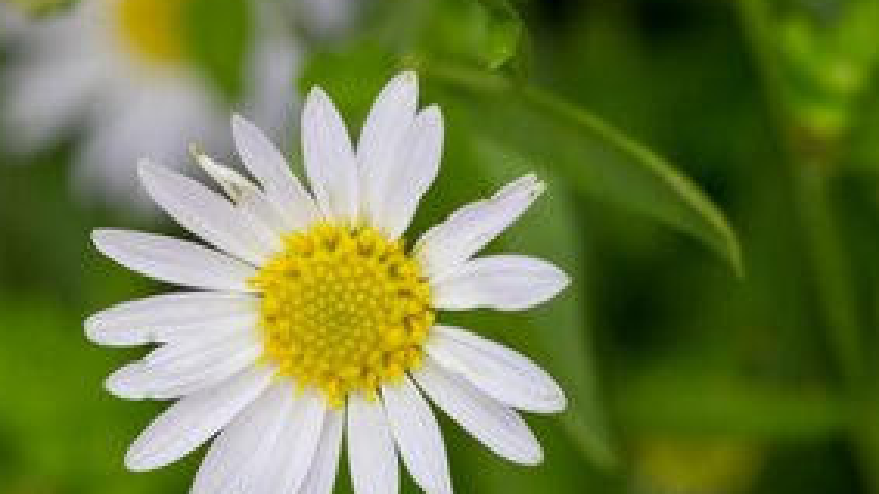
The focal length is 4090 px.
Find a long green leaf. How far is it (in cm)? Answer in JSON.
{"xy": [591, 156], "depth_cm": 24.8}
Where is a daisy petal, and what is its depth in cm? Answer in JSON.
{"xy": [374, 464], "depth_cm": 23.1}
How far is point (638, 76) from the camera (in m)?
0.328
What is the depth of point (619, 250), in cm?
33.9
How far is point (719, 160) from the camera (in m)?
0.331
